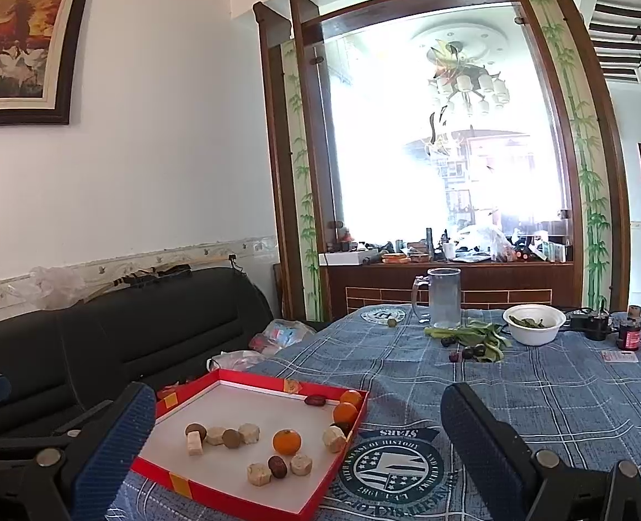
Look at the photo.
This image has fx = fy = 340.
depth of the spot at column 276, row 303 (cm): 214
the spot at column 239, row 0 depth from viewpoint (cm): 178
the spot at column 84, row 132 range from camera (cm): 108
